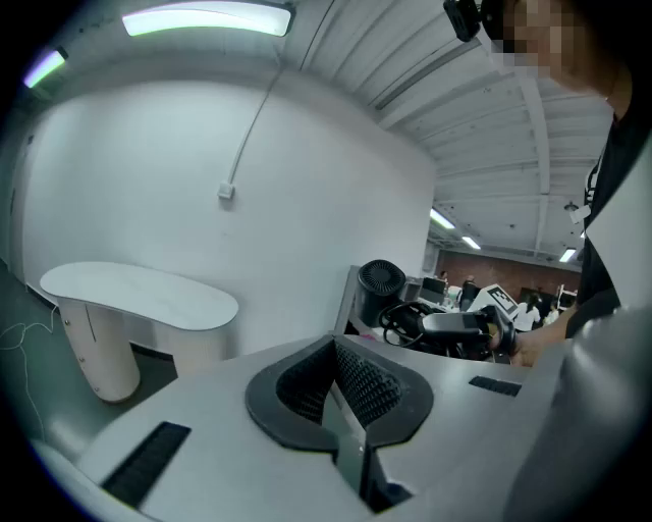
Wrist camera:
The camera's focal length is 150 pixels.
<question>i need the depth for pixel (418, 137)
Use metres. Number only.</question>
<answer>1.302</answer>
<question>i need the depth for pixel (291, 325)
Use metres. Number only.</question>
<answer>1.160</answer>
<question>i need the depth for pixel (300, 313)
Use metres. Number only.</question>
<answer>1.172</answer>
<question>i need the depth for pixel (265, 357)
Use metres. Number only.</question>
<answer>0.076</answer>
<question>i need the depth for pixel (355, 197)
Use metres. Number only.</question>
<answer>1.184</answer>
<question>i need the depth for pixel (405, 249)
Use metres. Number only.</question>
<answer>1.505</answer>
